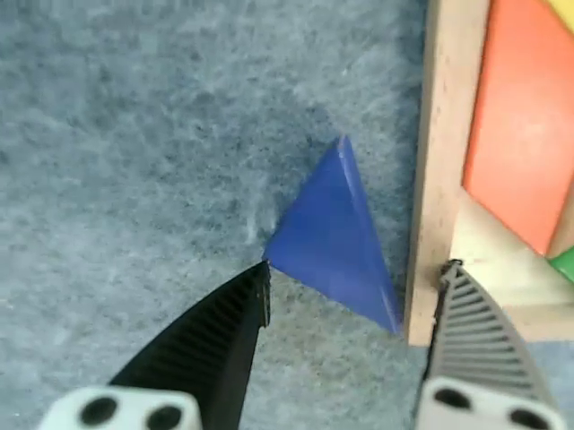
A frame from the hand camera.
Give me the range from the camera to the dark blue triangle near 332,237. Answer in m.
0.109 m
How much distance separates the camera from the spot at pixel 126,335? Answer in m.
0.147 m
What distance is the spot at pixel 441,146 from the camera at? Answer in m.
0.093 m
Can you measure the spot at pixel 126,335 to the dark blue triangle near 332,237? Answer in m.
0.089 m
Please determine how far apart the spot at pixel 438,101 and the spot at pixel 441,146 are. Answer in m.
0.011 m
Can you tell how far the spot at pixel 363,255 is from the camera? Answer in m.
0.110 m
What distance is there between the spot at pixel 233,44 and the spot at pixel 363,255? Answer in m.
0.062 m
